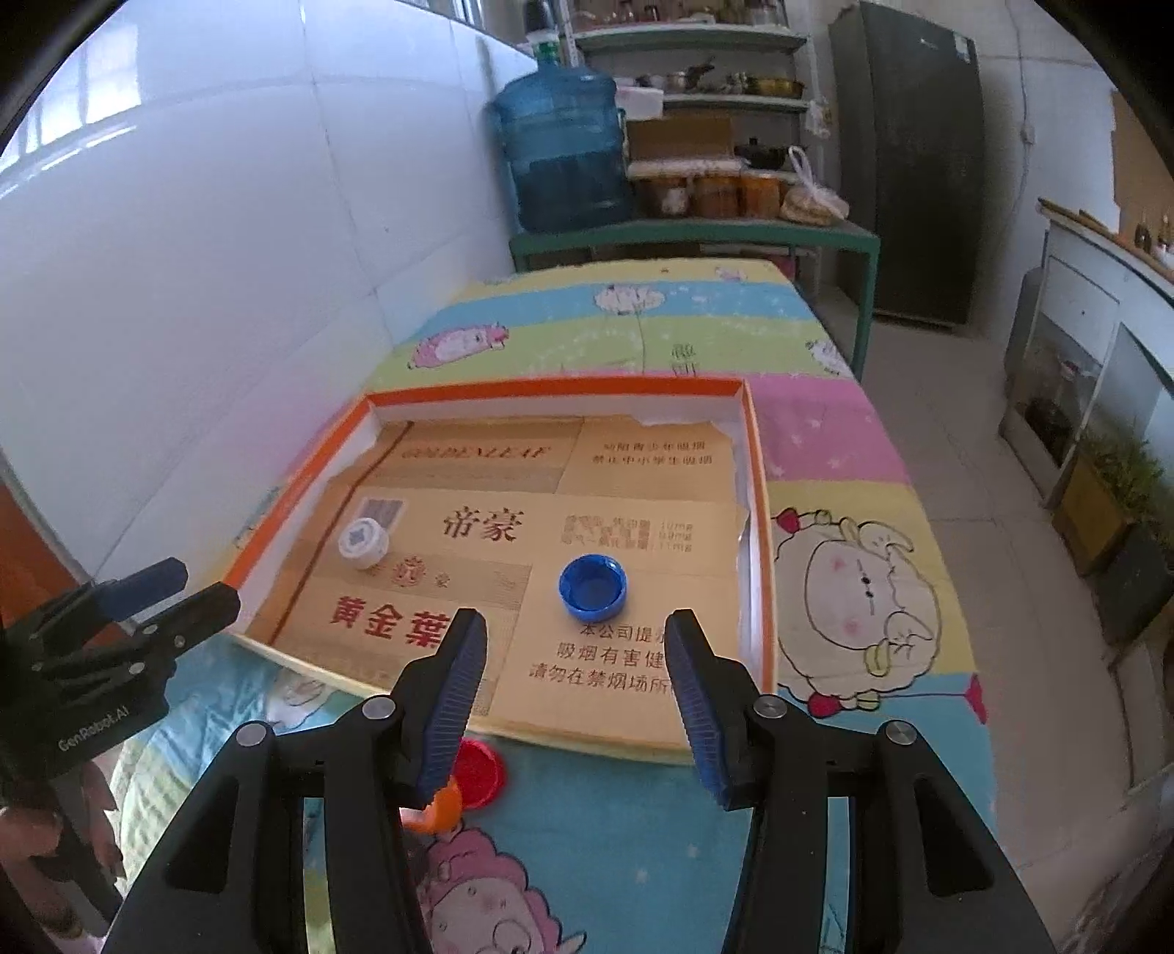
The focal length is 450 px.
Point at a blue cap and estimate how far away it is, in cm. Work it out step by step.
Location: (593, 584)
Edge pixels: (564, 603), (625, 573)
Size in pixels = √((625 - 564)² + (603 - 573)²) = 68 px
True size ≈ 3.1 cm
Depth = focal length × true size / size in pixels = 450 × 3.1 / 68 = 20.5 cm
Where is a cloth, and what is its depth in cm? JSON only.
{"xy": [844, 434], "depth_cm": 27.3}
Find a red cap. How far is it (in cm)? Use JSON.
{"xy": [481, 771], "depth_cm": 14.9}
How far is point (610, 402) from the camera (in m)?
0.307
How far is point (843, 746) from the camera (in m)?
0.065
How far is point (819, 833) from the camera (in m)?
0.044
